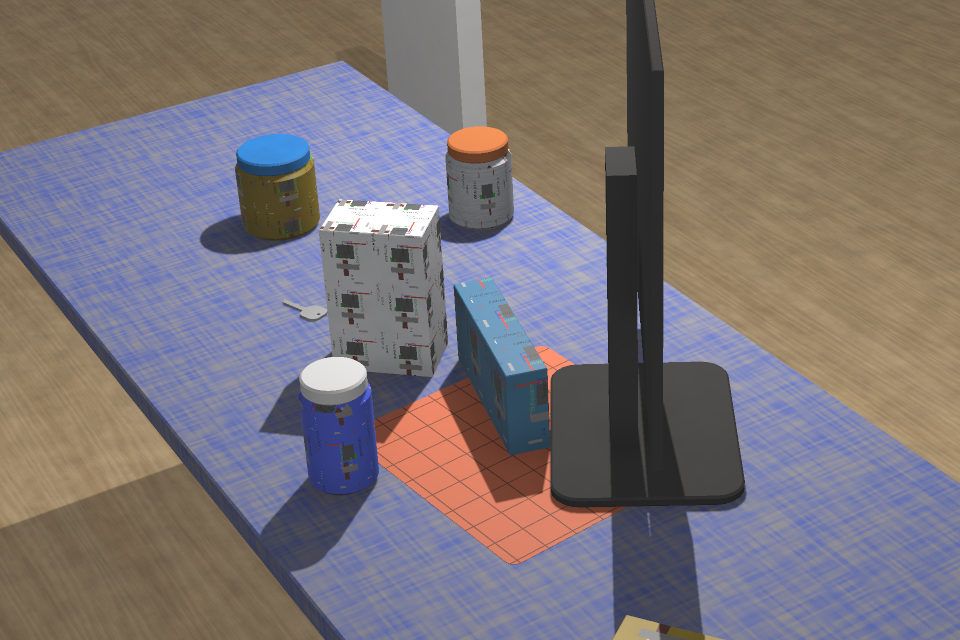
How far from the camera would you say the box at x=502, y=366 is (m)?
1.58 meters.
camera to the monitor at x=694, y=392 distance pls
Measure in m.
1.67 meters.
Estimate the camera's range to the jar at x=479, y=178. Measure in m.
1.95 meters.
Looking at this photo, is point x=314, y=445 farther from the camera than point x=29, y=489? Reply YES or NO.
NO.
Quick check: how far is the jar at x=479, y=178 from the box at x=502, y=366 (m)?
0.42 meters.
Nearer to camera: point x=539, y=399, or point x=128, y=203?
Point x=539, y=399.
